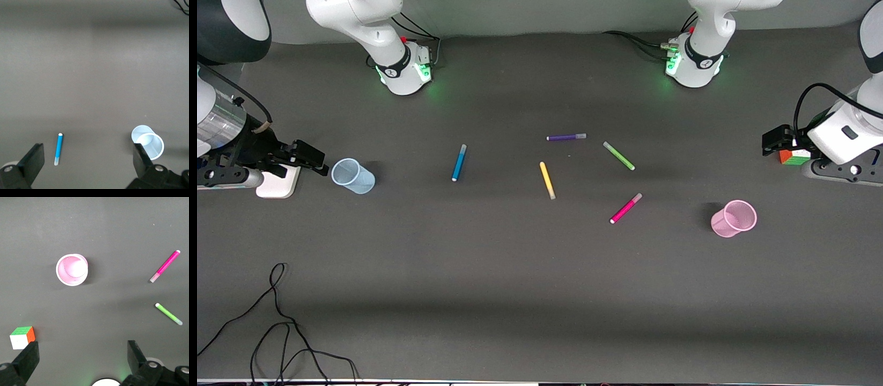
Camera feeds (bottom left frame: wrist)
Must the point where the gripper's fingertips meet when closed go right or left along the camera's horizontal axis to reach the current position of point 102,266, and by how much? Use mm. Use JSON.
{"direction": "right", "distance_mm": 38}

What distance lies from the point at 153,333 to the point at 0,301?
59.4 cm

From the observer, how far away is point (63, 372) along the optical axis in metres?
0.651

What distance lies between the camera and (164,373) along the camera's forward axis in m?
0.101

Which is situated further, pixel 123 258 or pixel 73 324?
pixel 73 324

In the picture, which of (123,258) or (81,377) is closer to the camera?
(123,258)

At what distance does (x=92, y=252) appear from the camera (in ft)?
1.674

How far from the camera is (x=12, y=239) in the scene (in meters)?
0.498

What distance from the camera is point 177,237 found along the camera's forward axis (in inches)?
19.61

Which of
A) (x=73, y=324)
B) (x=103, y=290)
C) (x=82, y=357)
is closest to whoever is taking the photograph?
(x=103, y=290)

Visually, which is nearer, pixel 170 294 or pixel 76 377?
pixel 170 294

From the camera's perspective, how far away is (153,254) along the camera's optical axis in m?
0.513

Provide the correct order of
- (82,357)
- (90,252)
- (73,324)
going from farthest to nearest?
(82,357)
(73,324)
(90,252)

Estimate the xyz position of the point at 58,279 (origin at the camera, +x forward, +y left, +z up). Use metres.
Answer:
(0.536, 0.125, 0.041)

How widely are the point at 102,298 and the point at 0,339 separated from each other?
0.442 m

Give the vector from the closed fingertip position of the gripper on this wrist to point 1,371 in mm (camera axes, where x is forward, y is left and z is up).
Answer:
(-64, 50, 11)

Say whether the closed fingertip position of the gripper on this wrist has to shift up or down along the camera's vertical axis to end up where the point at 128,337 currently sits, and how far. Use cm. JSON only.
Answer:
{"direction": "down", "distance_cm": 11.9}

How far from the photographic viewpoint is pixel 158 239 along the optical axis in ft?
1.640

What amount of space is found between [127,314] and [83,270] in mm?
232

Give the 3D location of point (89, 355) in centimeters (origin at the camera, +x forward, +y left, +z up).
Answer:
(62.6, 2.2, -26.3)

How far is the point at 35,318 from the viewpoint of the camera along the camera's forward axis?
0.578 meters

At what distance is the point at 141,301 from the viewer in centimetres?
56.0

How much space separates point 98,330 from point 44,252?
0.351m

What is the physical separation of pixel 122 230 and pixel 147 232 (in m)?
0.082

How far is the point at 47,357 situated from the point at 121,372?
32.3 cm

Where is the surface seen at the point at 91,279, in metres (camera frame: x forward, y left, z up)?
(0.536, 0.009, 0.042)

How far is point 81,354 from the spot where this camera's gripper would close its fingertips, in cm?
50.4
